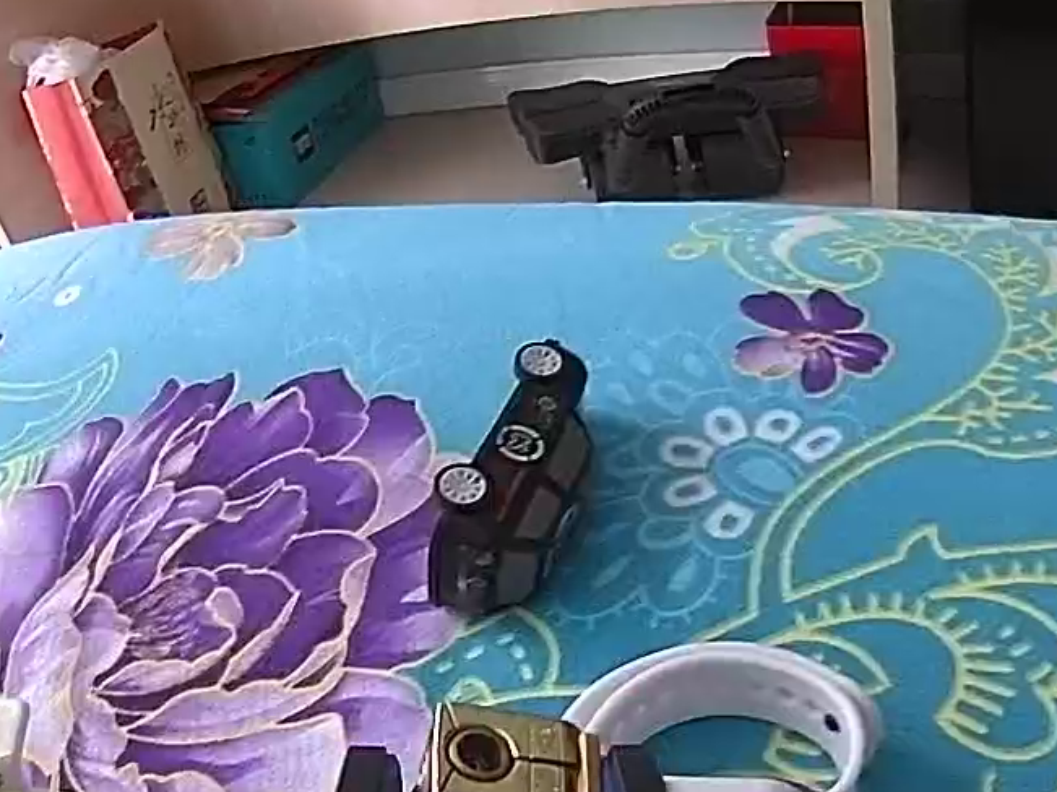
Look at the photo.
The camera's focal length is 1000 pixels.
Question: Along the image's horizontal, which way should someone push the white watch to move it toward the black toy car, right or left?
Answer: left

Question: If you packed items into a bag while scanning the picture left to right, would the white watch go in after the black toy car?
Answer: yes

